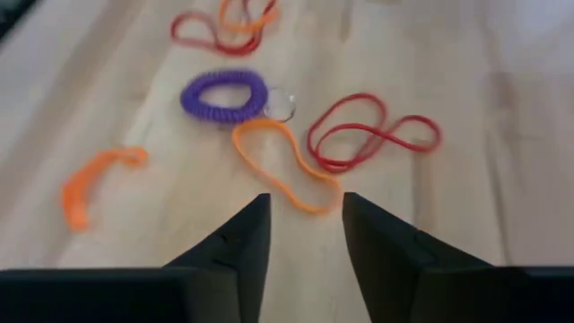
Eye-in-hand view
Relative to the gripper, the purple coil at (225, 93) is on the left.
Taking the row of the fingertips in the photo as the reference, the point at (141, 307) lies below it.
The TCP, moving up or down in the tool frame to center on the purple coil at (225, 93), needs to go 0.028 m up.
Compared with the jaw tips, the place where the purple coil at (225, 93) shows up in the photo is higher.
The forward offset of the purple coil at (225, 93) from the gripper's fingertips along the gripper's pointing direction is 0.106 m.
